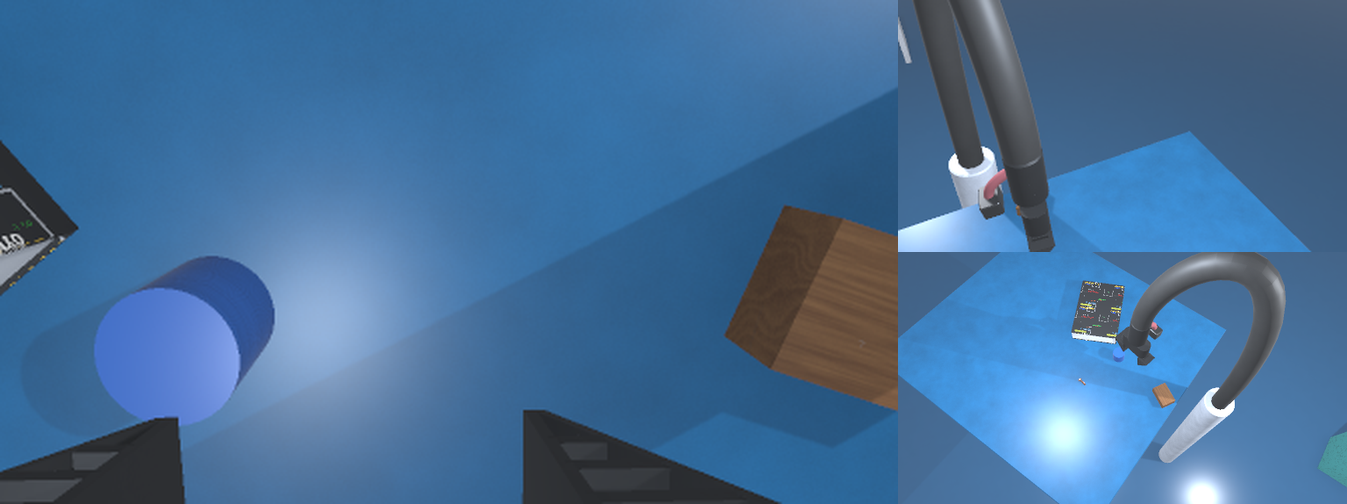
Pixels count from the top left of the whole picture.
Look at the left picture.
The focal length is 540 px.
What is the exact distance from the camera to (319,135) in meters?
0.147

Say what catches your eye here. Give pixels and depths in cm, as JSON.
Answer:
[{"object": "cap", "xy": [185, 341], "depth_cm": 12.7}, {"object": "block", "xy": [893, 323], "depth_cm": 14.4}]

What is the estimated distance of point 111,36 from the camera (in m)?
0.138

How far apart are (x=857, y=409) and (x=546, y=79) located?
135mm

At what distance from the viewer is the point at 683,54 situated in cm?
14.7

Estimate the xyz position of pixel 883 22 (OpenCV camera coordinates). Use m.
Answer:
(0.113, -0.061, 0.147)

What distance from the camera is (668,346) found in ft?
0.547

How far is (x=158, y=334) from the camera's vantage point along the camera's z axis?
0.415 ft

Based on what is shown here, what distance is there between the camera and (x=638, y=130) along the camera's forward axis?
5.94 inches

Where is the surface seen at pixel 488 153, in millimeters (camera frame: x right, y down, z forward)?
(11, -28, 150)

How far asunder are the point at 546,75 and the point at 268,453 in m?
0.141

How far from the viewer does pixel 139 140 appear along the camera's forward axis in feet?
0.476

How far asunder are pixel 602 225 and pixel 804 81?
0.065 meters

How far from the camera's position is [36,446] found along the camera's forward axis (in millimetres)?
166

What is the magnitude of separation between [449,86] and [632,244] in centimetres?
6.9
